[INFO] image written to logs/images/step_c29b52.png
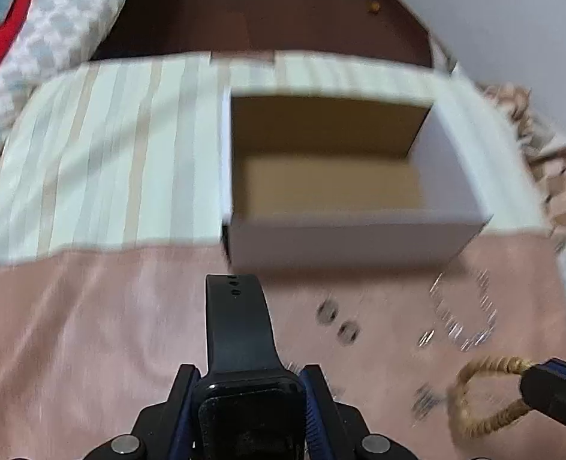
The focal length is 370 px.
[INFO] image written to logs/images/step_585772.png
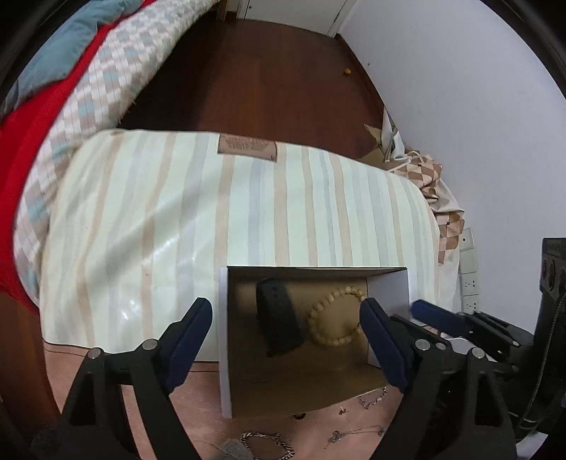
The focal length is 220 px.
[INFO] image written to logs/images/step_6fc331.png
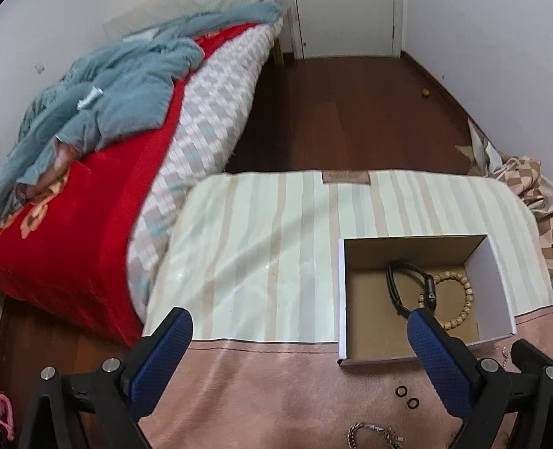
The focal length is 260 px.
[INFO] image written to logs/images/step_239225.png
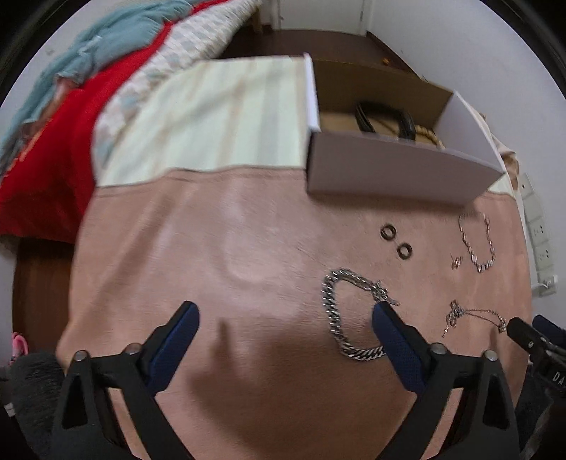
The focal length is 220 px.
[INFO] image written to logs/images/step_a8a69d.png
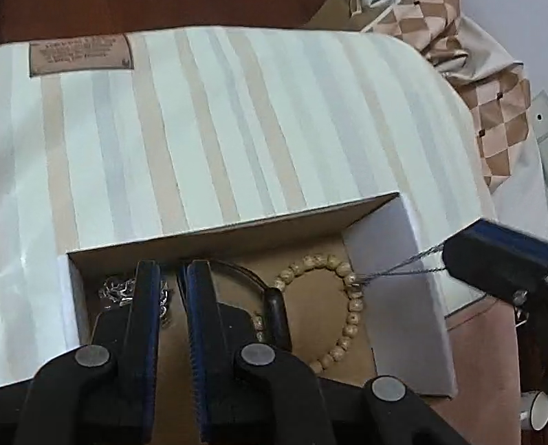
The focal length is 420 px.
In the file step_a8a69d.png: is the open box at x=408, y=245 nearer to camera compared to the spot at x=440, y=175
Yes
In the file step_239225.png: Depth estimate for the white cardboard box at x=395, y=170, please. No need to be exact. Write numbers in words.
Five inches
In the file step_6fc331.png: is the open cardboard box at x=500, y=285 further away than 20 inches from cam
No
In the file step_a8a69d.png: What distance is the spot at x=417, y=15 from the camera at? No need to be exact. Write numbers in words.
Twenty-five inches
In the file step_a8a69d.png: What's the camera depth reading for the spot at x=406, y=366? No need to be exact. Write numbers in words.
Nine inches
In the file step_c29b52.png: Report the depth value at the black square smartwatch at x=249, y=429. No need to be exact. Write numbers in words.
Three inches
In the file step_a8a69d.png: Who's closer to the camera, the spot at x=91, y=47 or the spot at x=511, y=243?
The spot at x=511, y=243
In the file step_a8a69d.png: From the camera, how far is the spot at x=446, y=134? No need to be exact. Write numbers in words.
Fourteen inches
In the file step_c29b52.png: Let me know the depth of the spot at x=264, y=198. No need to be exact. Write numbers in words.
Twelve inches
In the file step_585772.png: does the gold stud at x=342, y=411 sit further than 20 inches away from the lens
No
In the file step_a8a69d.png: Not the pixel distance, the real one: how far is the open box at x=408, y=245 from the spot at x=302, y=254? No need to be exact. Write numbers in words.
Three inches
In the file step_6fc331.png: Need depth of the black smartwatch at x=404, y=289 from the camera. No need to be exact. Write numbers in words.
Eleven inches
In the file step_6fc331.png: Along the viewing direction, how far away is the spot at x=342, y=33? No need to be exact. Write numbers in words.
Sixty-eight inches
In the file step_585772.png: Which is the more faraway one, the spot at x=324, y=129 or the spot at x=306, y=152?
The spot at x=324, y=129
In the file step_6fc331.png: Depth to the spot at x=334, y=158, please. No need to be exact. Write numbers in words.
Forty-three inches
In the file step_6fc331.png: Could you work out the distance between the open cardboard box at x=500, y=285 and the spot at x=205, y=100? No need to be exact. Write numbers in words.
Twenty-eight inches
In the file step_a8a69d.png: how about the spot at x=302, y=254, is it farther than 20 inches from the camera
No
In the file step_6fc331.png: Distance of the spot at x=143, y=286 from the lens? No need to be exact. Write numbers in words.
Thirteen inches
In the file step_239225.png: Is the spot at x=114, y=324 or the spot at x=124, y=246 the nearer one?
The spot at x=114, y=324
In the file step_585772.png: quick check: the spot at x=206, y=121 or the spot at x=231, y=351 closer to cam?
The spot at x=231, y=351
